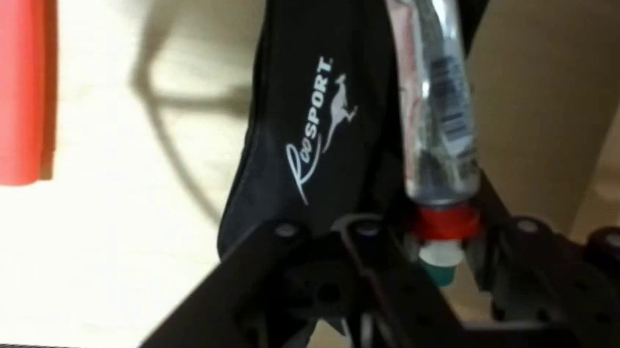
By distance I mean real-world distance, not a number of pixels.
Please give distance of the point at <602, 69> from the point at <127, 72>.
about 22.1 centimetres
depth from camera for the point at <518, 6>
about 23.7 centimetres
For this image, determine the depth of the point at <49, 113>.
about 23.7 centimetres
